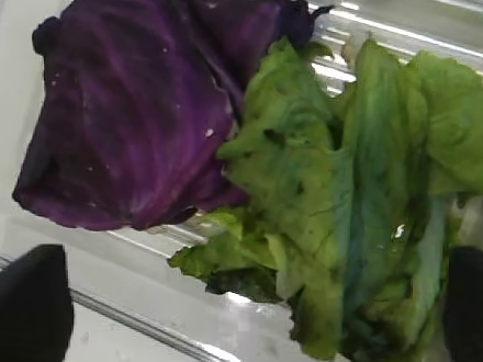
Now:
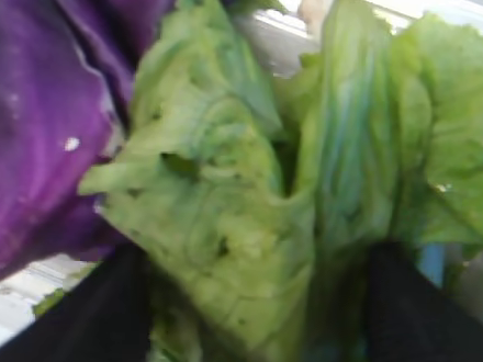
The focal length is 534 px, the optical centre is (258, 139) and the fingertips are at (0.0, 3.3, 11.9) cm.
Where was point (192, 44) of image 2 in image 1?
[278, 72]
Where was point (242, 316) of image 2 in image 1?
[311, 228]
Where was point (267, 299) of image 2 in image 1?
[325, 211]
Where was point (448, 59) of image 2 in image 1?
[438, 78]
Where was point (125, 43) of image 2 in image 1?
[238, 76]
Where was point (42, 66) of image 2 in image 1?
[193, 88]
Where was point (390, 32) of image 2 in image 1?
[399, 63]
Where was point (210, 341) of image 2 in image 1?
[291, 249]
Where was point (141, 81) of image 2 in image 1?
[248, 95]
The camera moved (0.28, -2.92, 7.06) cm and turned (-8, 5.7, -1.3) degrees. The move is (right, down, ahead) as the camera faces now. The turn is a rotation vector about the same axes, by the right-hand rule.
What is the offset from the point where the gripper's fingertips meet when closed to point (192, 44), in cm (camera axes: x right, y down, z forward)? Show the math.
Match in image 1: (278, 72)
Lens distortion: small
Corrected for the turn = (278, 72) rotated by (8, -5.7, 1.3) degrees = (227, -6)
Shift in y = -6 − 44 = -50 px
Pixels from centre = -6 − 139 = -145 px
Depth = (focal length × move down − pixels from centre × move ahead) ÷ shift = (534 × (-2.92) − (-145) × 7.06) ÷ (-50) = (-1559.28 − (-1023.7)) ÷ (-50) = -535.58 ÷ (-50) = 10.7 cm
Right of the camera = (x − centre x) × depth ÷ focal length = (192 − 258) × 10.7 ÷ 534 = -1.3 cm
Down from the camera = (y − centre y) × depth ÷ focal length = (44 − 139) × 10.7 ÷ 534 = -1.9 cm
Offset = (right, down, depth) − fingertips = (-1.3, -1.9, 10.7) − (0.0, 3.3, 11.9) = (-1.3, -5.2, -1.2) cm
Between the fingers? no
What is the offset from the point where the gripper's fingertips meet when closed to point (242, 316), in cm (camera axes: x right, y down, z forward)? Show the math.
Match in image 1: (311, 228)
Lens distortion: small
Corrected for the turn = (311, 228) rotated by (8, -5.7, 1.3) degrees = (256, 153)
Shift in y = 153 − 316 = -163 px
Pixels from centre = 153 − 139 = 14 px
Depth = (focal length × move down − pixels from centre × move ahead) ÷ shift = (534 × (-2.92) − 14 × 7.06) ÷ (-163) = (-1559.28 − 98.84) ÷ (-163) = -1658.12 ÷ (-163) = 10.2 cm
Right of the camera = (x − centre x) × depth ÷ focal length = (242 − 258) × 10.2 ÷ 534 = -0.3 cm
Down from the camera = (y − centre y) × depth ÷ focal length = (316 − 139) × 10.2 ÷ 534 = 3.4 cm
Offset = (right, down, depth) − fingertips = (-0.3, 3.4, 10.2) − (0.0, 3.3, 11.9) = (-0.3, 0.1, -1.7) cm
Between the fingers? yes
